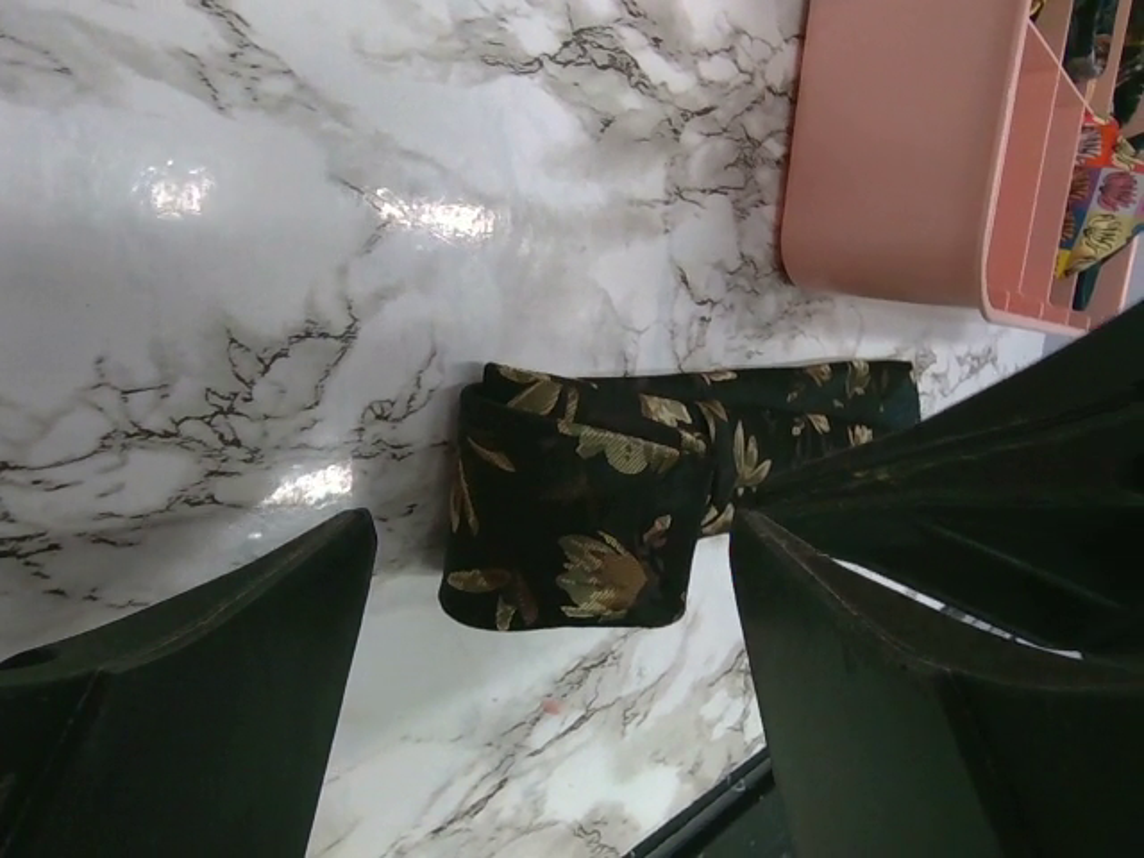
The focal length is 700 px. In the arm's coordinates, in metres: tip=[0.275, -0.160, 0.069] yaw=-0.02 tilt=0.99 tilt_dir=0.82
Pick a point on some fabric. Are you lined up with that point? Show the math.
Fabric: pixel (590, 483)
Going straight down, the gripper lands at: (476, 502)
Gap right in the picture ≈ 0.020 m
Gap up in the picture ≈ 0.003 m
Picture right, in the arm's axes = (cos(yaw), sin(yaw)) = (cos(-0.02), sin(-0.02)) = (1.000, -0.020)
Picture up, in the arm's axes = (-sin(yaw), cos(yaw)) = (0.020, 1.000)
Move = gap right × picture right + gap up × picture up = 0.020 × (1.000, -0.020) + 0.003 × (0.020, 1.000) = (0.020, 0.003) m
Target = tip + move = (0.275, -0.160) + (0.020, 0.003) = (0.295, -0.157) m
Length of the move = √(0.020² + 0.003²) = 0.02022 m
Lined up (within 0.02 m)? 0.02022 ≥ 0.02, so no
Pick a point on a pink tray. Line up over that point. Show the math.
Pink tray: pixel (939, 117)
Going straight down, the gripper lands at: (476, 502)
Gap right in the picture ≈ 0.174 m
Gap up in the picture ≈ 0.107 m
Picture right, in the arm's axes = (cos(yaw), sin(yaw)) = (cos(-0.02), sin(-0.02)) = (1.000, -0.020)
Picture up, in the arm's axes = (-sin(yaw), cos(yaw)) = (0.020, 1.000)
Move = gap right × picture right + gap up × picture up = 0.174 × (1.000, -0.020) + 0.107 × (0.020, 1.000) = (0.176, 0.104) m
Target = tip + move = (0.275, -0.160) + (0.176, 0.104) = (0.451, -0.056) m
Length of the move = √(0.176² + 0.104²) = 0.204 m
Lined up before moving (within 0.02 m)? 0.204 ≥ 0.02, so no
